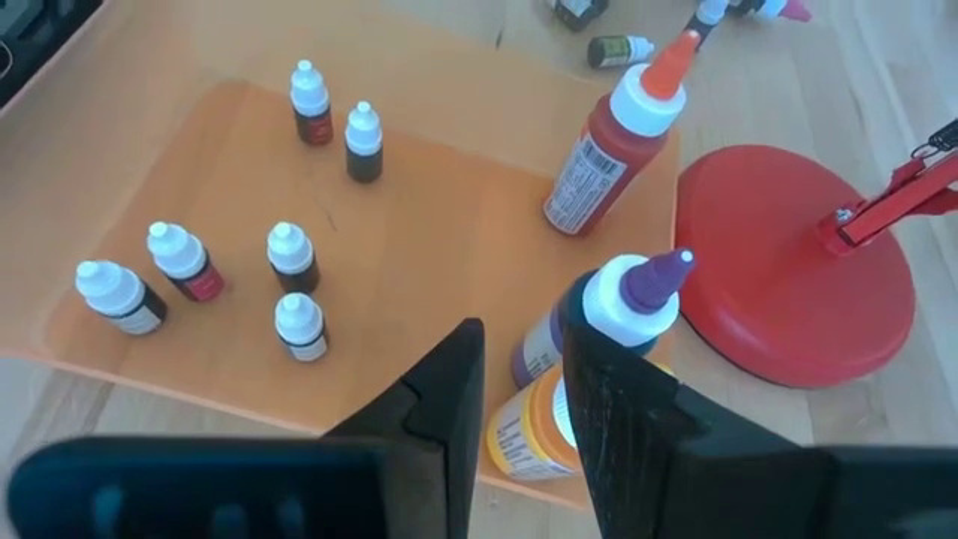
What lateral and vertical jog brings the TCP onto the line toward the white cap @ (307, 87)? A rough figure will do. Answer: Left by 9 centimetres / up by 6 centimetres
How much does the wrist need to advance for the fingertips to be even with the white cap @ (307, 87)? A rough figure will do. Answer: 15 centimetres
remaining gripper advance to the purple-tipped bottle @ (626, 292)? A rough figure will do. Answer: 4 centimetres
What's the sideways correction so the jaws line up with the purple-tipped bottle @ (626, 292)? A rough figure will do. Answer: Right by 3 centimetres
